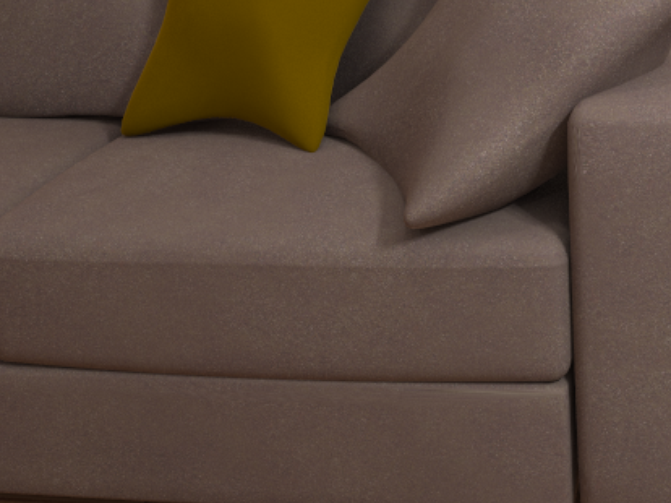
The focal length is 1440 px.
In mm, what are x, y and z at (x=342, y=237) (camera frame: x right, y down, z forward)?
(12, -23, 2311)

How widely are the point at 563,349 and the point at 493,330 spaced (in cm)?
11

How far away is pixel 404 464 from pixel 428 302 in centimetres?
30

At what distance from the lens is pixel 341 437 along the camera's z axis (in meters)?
2.42

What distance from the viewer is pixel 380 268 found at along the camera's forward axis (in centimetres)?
228

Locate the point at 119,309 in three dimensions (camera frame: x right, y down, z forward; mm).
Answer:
(-362, 95, 2430)

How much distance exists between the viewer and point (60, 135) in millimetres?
3034

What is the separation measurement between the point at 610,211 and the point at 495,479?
19.9 inches

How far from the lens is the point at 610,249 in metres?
2.18

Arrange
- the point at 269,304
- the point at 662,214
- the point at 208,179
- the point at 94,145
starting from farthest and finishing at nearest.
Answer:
the point at 94,145, the point at 208,179, the point at 269,304, the point at 662,214

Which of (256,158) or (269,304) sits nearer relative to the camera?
(269,304)

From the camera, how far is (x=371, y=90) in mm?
2634

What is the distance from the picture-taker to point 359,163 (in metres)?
2.58

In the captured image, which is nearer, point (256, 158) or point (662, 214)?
point (662, 214)

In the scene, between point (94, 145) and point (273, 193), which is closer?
point (273, 193)

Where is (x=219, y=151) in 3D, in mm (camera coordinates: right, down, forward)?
(-220, -190, 2741)

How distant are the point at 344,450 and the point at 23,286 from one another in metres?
0.61

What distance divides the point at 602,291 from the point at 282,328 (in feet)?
1.72

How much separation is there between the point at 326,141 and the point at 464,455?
68cm

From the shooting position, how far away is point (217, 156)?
271cm

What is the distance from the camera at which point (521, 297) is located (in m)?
2.24

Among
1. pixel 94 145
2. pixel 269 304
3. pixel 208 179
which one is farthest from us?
pixel 94 145

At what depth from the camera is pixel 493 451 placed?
7.73ft
